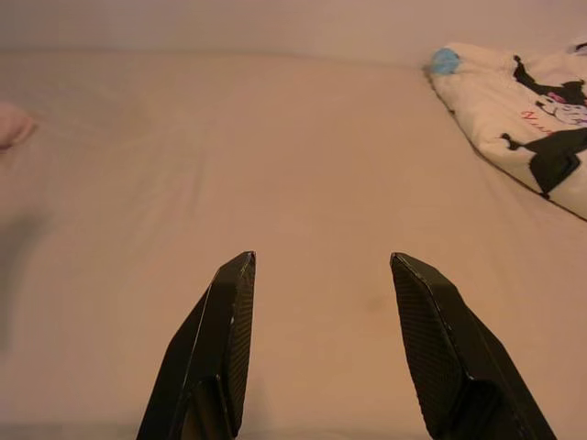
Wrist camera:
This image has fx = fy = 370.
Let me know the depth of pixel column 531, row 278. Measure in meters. 0.495 meters
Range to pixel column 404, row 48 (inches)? 35.6 inches
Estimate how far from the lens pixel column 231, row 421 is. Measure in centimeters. 7.5 centimeters
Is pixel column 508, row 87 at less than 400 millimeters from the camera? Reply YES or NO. NO
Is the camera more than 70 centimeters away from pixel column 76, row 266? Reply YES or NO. NO
